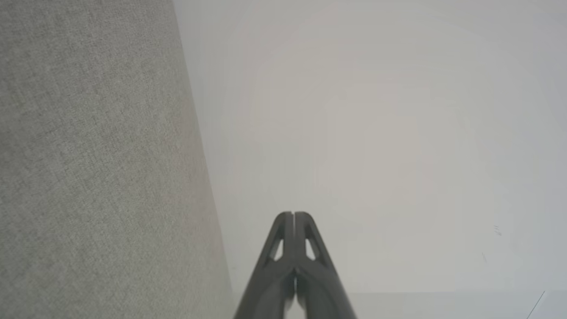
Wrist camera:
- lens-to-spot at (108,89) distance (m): 0.212
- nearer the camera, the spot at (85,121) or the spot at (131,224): spot at (85,121)
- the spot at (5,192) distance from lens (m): 0.141
